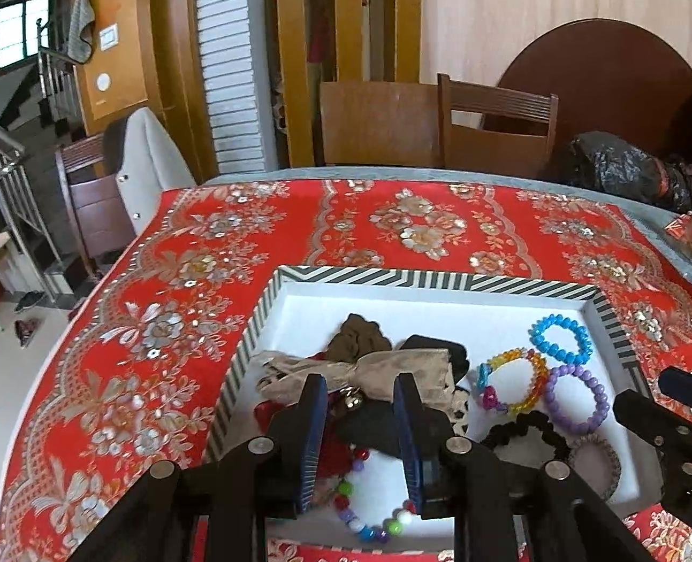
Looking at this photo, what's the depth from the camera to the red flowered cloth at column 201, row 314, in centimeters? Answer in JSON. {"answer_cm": 31.7}
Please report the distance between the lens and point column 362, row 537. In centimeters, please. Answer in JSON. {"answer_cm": 15.1}
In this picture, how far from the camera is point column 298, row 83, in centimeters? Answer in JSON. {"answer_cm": 90.4}
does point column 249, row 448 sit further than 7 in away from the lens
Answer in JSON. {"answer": false}
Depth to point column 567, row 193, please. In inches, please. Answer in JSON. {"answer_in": 21.5}
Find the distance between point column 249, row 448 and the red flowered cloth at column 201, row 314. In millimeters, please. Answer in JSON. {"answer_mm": 272}
